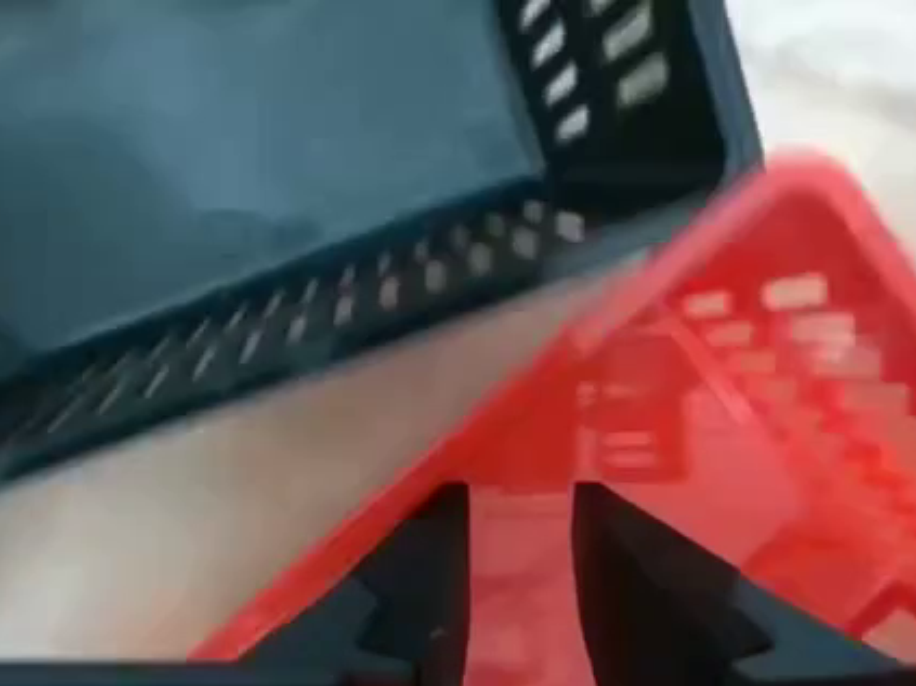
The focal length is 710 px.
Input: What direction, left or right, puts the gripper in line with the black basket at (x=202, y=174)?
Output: Left, judging by the image.
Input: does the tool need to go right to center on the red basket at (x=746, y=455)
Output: yep
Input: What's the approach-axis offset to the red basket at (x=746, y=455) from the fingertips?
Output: That'd be 3.6 cm.
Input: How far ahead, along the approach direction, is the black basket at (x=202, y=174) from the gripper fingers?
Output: 4.2 cm more.
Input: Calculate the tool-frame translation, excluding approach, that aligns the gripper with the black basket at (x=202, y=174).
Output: It's 5.9 cm left and 4.7 cm up.
